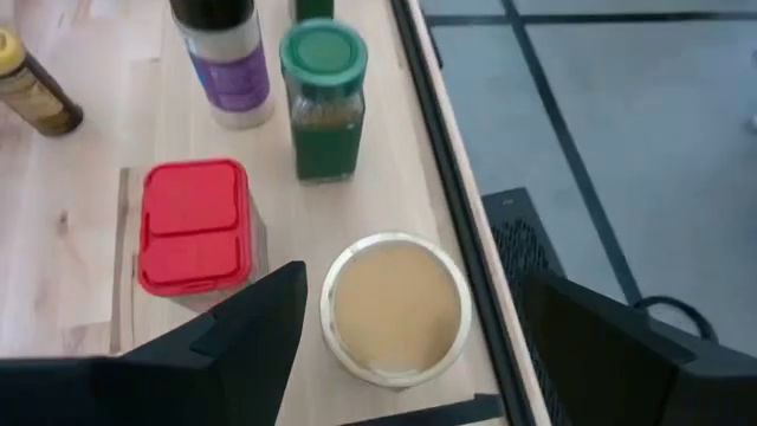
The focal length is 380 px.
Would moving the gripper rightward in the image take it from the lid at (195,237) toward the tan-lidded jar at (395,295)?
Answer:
yes
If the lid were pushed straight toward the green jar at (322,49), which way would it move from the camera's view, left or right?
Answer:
right
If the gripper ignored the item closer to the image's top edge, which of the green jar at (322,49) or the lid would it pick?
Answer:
the lid
